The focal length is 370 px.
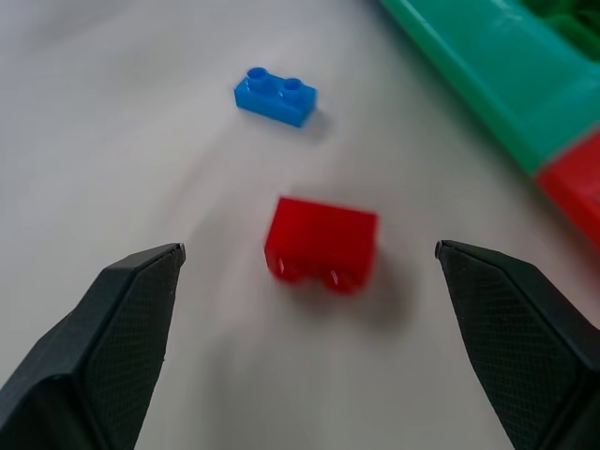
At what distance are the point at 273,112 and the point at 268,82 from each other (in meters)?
0.013

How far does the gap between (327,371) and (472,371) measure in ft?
0.135

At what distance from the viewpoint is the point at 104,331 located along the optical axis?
0.060 meters

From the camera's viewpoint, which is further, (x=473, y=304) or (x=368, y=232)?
(x=368, y=232)

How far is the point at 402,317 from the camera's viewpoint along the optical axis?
121mm

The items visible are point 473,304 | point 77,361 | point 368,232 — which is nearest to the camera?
point 77,361

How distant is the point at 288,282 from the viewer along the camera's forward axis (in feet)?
0.428

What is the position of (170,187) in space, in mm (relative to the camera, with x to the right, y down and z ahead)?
(-53, -15, 157)

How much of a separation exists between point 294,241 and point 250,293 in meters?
0.028

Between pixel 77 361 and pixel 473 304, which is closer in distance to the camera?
pixel 77 361

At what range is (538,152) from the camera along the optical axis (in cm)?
12.3

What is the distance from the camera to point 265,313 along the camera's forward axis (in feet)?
0.413

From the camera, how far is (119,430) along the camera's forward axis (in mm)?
64

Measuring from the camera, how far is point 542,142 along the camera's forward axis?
0.123 m

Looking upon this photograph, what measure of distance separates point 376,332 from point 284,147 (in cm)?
9.0

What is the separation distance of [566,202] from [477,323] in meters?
0.065

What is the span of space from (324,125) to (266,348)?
104 mm

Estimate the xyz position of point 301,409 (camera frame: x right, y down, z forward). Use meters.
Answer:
(0.002, 0.054, 0.108)

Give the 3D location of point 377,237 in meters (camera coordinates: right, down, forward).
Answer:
(0.030, 0.005, 0.136)

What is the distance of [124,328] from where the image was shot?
6.5 cm

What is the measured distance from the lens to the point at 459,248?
0.303 feet

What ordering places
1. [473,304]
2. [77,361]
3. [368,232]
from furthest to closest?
1. [368,232]
2. [473,304]
3. [77,361]

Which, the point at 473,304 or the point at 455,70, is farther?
the point at 455,70
